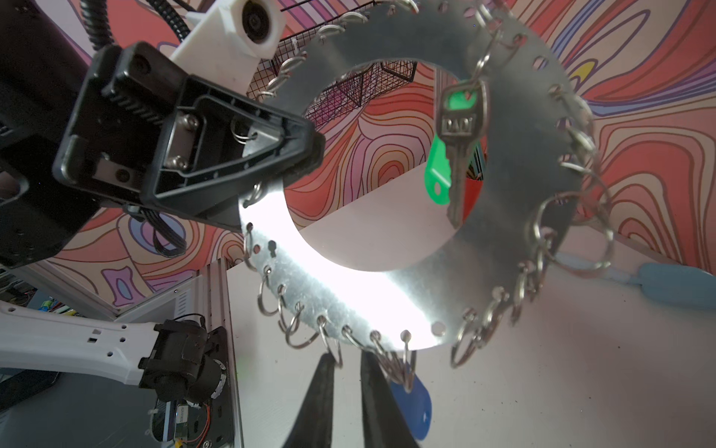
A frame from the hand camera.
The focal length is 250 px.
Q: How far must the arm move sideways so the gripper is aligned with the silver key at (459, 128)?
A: right by 1.8 in
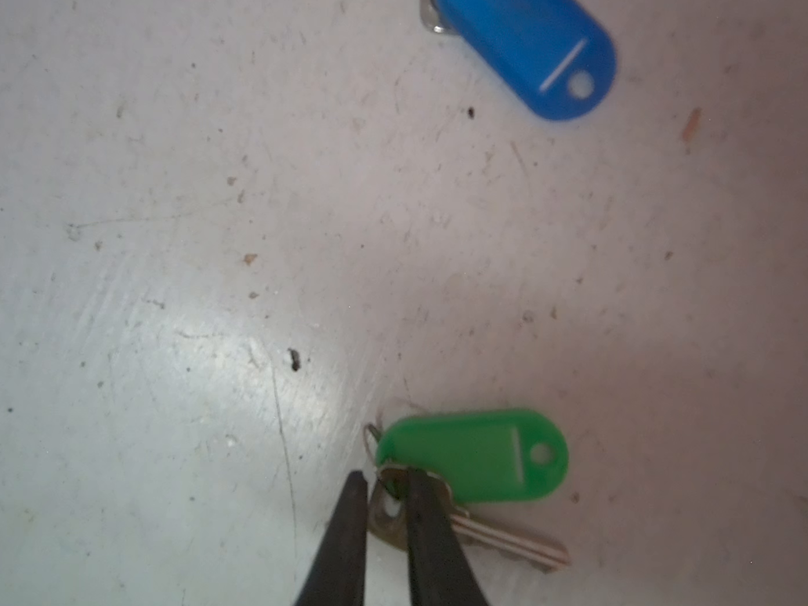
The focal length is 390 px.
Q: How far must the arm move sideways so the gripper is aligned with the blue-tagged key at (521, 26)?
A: right by 1.3 in
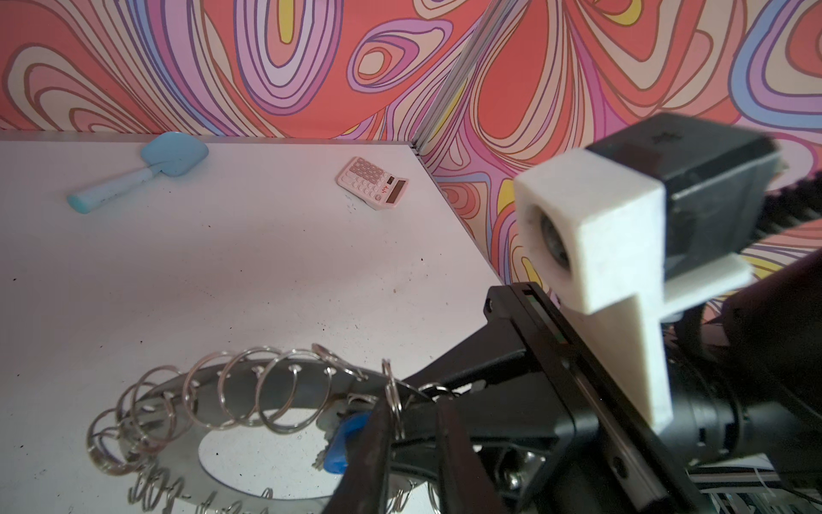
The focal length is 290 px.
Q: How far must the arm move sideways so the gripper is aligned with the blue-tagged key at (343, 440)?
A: left by 1.0 in
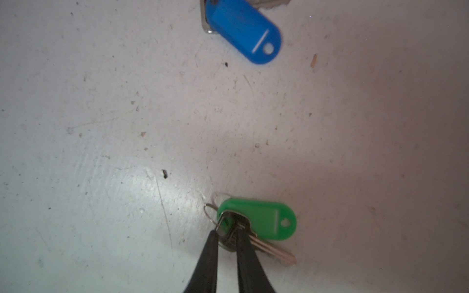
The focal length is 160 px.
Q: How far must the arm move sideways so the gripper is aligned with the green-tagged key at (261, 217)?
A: right by 0.9 in
